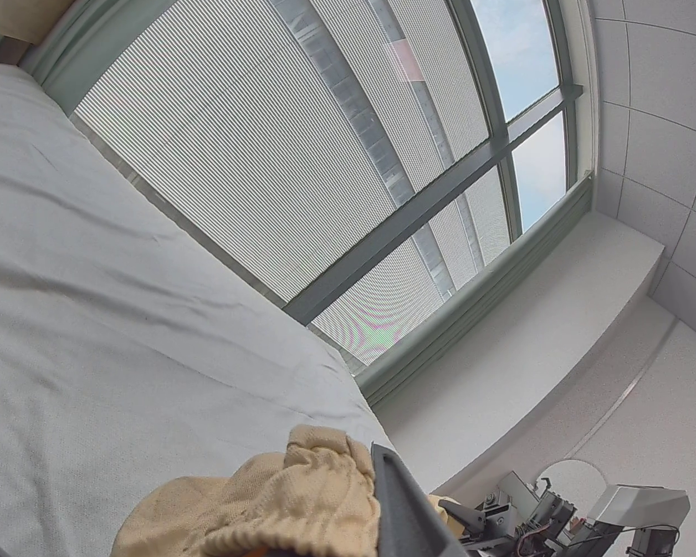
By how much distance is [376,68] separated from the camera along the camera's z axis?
1.132m

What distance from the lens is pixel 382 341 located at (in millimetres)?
1943

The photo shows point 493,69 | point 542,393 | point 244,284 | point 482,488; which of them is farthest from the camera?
point 482,488

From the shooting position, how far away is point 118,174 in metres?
0.774

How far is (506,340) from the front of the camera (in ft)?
6.487

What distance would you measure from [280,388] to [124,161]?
3.268 ft

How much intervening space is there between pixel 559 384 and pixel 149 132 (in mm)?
2667

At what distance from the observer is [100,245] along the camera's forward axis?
48.8cm

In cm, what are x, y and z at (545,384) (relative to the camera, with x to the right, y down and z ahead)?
(137.0, 72.0, 165.1)

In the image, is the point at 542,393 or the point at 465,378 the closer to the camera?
the point at 542,393

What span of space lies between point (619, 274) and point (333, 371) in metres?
2.370

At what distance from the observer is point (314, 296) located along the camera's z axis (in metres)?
1.541

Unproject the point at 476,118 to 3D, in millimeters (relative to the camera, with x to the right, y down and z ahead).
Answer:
(756, -970, 1512)

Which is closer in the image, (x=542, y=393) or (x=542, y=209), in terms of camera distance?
(x=542, y=393)

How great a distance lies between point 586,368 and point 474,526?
2.753 m

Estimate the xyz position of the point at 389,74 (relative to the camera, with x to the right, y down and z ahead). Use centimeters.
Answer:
(18.3, -94.6, 117.0)

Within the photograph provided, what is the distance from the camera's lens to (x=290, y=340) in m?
1.149

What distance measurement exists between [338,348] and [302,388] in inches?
35.70

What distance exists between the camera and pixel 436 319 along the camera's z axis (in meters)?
1.903

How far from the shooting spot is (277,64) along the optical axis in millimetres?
966

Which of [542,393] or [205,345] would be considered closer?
[205,345]

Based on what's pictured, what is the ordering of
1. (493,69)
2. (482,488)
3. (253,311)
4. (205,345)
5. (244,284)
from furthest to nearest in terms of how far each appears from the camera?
1. (482,488)
2. (493,69)
3. (244,284)
4. (253,311)
5. (205,345)

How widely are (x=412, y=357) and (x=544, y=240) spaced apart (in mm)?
1450
